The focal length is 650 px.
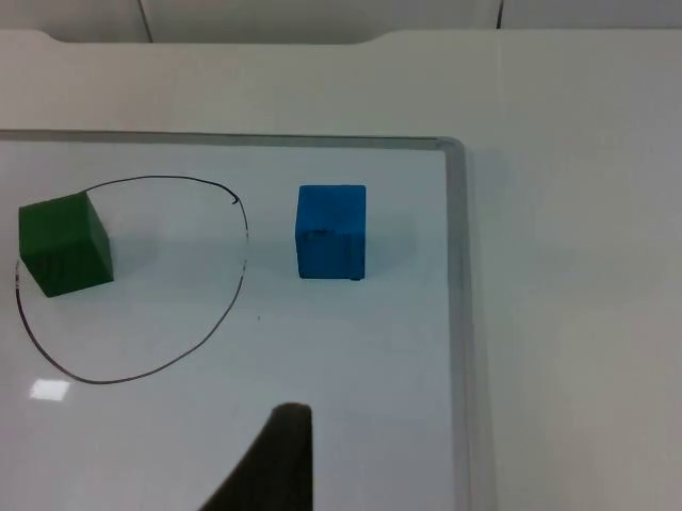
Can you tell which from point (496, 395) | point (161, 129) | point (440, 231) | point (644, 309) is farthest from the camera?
point (161, 129)

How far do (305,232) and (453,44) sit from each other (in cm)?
36.2

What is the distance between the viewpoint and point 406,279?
483 millimetres

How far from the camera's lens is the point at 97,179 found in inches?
22.45

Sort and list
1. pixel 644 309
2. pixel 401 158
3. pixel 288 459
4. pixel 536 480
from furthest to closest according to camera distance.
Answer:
pixel 401 158
pixel 644 309
pixel 536 480
pixel 288 459

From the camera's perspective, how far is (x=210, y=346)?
0.45m

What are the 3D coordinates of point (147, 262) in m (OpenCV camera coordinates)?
(-0.149, -0.009, 0.505)

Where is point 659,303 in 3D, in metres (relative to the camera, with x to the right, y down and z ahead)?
(0.225, 0.021, 0.462)

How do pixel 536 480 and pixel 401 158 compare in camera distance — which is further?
pixel 401 158

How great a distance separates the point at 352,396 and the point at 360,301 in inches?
3.09

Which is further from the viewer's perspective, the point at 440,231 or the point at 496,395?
the point at 440,231

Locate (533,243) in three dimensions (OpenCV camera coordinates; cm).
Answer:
(15.0, -2.4, 50.5)

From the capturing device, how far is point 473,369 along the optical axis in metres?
0.43

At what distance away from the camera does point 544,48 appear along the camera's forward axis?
2.249 feet

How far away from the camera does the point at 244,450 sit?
0.40 meters

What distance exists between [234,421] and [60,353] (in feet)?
0.45

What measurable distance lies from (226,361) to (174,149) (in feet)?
0.79

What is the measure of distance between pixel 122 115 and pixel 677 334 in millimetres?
518

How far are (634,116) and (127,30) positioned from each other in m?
0.56

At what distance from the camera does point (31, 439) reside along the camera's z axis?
0.41 m

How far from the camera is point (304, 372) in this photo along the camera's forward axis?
433mm

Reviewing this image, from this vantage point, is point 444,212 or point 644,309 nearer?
point 644,309

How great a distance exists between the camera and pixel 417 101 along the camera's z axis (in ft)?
2.08
